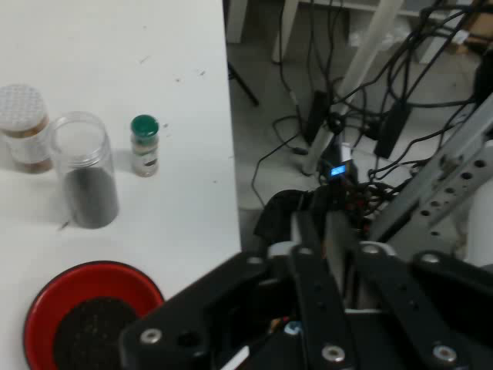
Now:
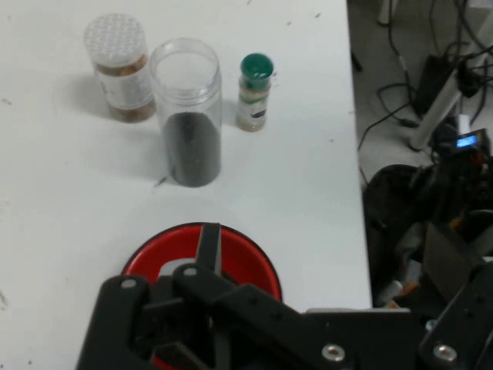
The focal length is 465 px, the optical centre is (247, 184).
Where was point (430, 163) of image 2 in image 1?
[318, 186]
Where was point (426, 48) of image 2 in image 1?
[314, 84]
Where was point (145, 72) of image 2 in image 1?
[45, 134]
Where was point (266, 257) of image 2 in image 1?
[155, 286]
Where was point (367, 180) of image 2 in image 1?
[264, 204]
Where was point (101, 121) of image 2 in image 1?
[6, 173]
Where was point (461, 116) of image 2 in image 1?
[342, 145]
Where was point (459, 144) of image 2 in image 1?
[332, 173]
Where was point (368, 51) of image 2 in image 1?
[264, 87]
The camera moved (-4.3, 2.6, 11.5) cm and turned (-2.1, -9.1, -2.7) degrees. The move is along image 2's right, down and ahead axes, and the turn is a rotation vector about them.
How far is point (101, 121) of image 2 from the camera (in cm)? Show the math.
Same point in image 1: (6, 173)
Lens distortion: small
Without the rotation = (6, 173) rotated by (2.1, 9.1, 2.7) degrees = (94, 148)
Shift in y = 148 - 121 = 27 px
Pixels from centre = 148 - 184 = -36 px
Depth = (focal length · move down - pixels from centre · move ahead) / shift = (465 · 2.6 - (-36) · 11.5) / 27 = (1209 - (-414)) / 27 = 1623 / 27 = 60.1 cm
